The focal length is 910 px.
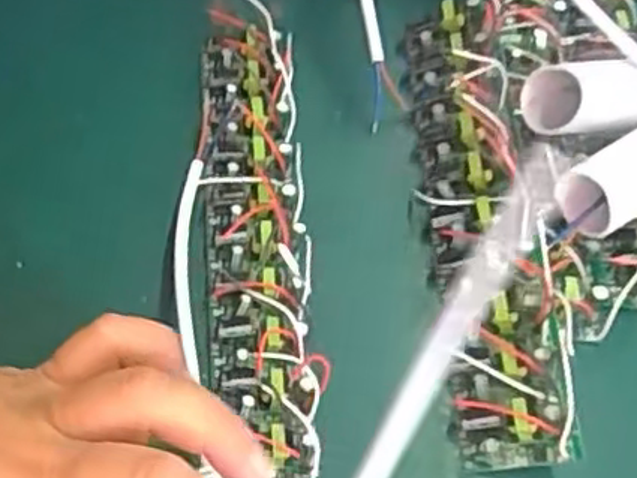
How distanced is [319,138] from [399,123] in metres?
0.035

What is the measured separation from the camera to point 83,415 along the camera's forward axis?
0.236 meters

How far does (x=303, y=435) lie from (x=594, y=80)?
0.173 metres

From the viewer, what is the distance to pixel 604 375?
1.156ft

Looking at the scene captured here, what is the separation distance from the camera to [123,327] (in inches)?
10.26

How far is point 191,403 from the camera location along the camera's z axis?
0.238 meters

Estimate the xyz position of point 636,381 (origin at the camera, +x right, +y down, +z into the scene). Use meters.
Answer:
(0.112, 0.052, 0.354)

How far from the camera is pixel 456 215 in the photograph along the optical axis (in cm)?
36.6

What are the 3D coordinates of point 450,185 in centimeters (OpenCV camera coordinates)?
(4.9, -2.1, 37.4)

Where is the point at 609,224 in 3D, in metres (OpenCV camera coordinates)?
(0.101, -0.005, 0.353)

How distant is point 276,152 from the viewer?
0.367m

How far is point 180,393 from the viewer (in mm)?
238

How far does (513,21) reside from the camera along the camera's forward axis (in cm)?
42.0

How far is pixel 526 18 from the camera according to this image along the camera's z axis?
42.1cm
